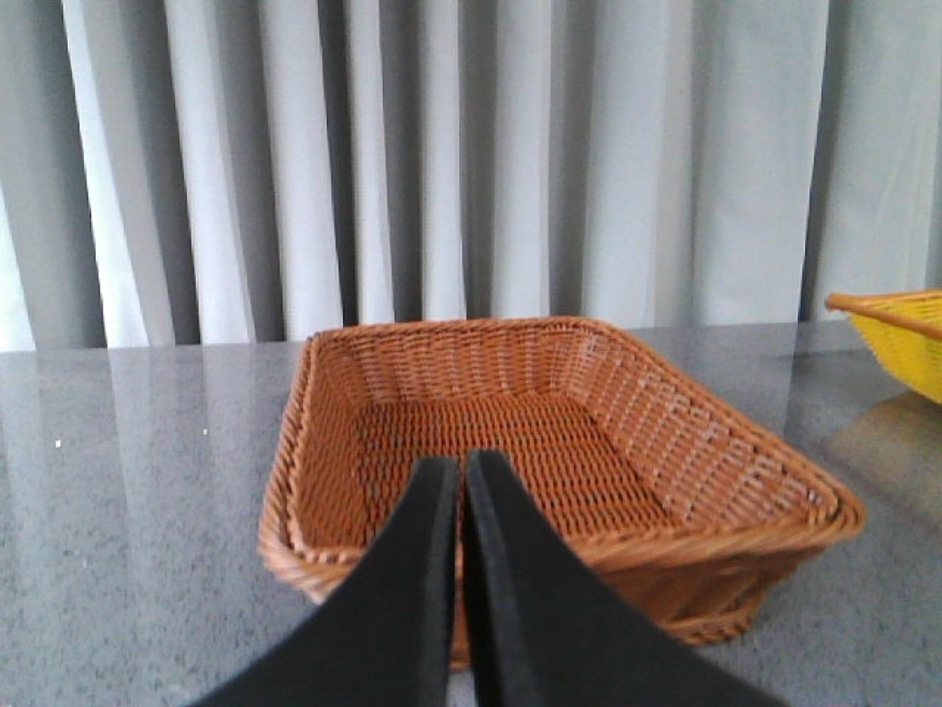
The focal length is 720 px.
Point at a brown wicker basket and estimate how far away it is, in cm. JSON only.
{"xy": [692, 444], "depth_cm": 40.1}
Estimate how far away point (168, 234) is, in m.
0.745
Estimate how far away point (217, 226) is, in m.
0.727
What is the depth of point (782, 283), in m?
0.821
